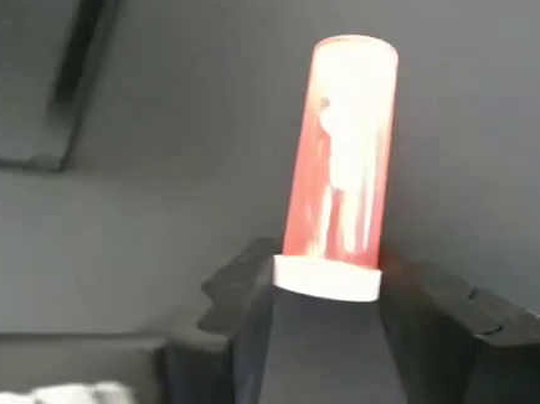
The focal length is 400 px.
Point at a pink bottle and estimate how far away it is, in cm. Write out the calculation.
Position in the image: (342, 155)
Edges: (296, 163), (387, 170)
Span in the image = √((387 - 296)² + (170 - 163)²) = 91 px
Physical span ≈ 2.4 cm
Depth = focal length × physical span / span in the image = 400 × 2.4 / 91 = 10.5 cm
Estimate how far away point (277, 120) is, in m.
0.118
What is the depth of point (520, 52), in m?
0.107
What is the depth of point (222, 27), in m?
0.125
